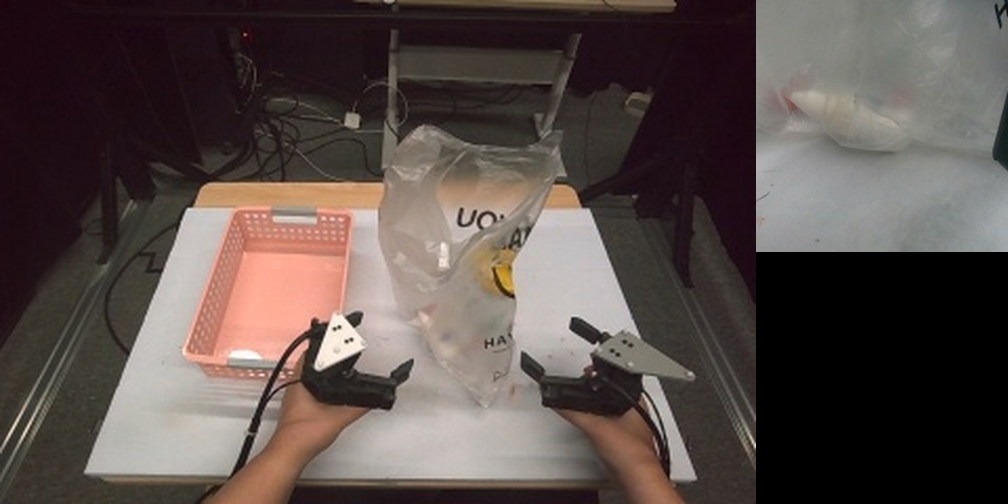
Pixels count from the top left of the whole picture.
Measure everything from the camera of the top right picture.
Camera-to-point x=983, y=169 range in inches?

It's about 9.1 inches away.

Next, the distance between point x=820, y=135 and point x=870, y=149. I need it in inches.

Best guess: 1.6 inches.

What's the range from the camera to point x=780, y=152 in inches?

Its depth is about 8.3 inches.

Depth reading at point x=772, y=135 in inches?

Point x=772, y=135 sits about 8.7 inches away.

Can you tell how far point x=984, y=220 is from the camera in inches?

That's 7.9 inches.

Find the depth of point x=848, y=132. I need it in inches.

8.0 inches.

How far is point x=984, y=220 located from point x=772, y=135 in inches?

~6.0 inches

